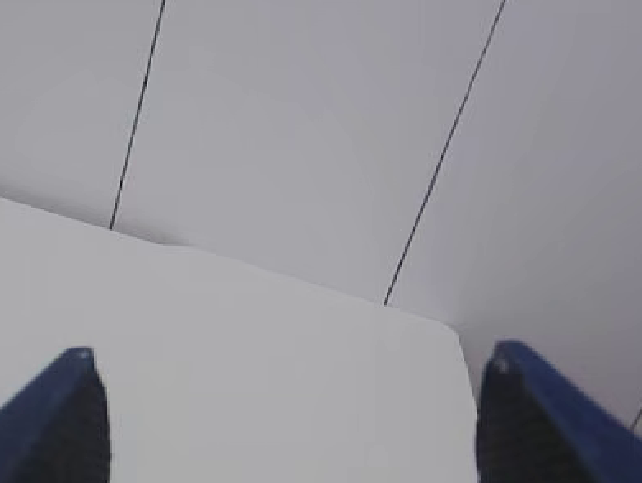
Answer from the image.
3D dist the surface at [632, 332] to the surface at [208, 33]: 693 mm
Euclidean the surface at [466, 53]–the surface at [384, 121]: 129 mm
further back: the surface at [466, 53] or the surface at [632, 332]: The surface at [632, 332]
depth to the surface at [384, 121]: 1015 mm
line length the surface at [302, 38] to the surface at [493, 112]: 254 mm
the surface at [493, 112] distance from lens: 1002 mm
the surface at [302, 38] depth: 975 mm
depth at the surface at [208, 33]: 979 mm
